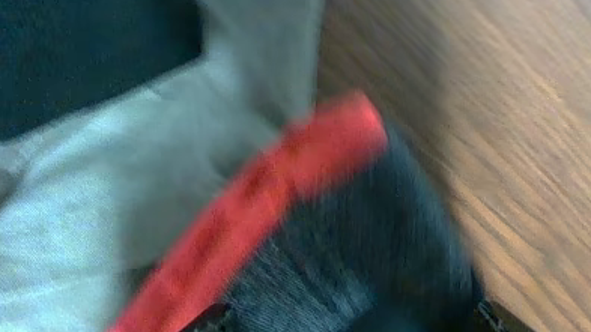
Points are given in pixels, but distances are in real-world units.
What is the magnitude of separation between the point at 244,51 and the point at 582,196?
0.179 m

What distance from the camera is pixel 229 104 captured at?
0.503 ft

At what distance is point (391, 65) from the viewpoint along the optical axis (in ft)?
0.650

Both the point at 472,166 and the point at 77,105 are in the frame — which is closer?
the point at 77,105

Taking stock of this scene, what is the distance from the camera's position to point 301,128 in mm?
165

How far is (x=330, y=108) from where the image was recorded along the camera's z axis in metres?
0.187

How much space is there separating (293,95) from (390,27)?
0.063m

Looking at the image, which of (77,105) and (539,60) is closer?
(77,105)

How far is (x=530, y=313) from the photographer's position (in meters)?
0.210

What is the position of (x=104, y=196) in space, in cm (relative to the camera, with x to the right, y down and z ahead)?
(-5.0, 0.8, 13.6)

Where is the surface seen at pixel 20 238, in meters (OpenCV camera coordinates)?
(-0.066, 0.018, 0.128)

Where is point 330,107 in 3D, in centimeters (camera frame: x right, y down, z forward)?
(1.4, -2.3, 18.7)

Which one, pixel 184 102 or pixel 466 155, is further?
pixel 466 155

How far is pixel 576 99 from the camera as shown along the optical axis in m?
0.230

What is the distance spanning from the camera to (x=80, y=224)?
13.3cm

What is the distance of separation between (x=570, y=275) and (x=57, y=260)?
0.212 m

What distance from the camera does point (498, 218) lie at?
0.209 m

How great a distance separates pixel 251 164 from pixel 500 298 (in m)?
0.129

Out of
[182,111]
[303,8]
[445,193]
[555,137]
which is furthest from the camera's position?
[555,137]

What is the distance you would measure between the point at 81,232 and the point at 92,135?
2.5 centimetres

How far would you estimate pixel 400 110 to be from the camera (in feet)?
0.650

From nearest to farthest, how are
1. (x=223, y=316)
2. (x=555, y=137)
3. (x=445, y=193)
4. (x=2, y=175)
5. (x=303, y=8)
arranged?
(x=223, y=316) < (x=2, y=175) < (x=303, y=8) < (x=445, y=193) < (x=555, y=137)
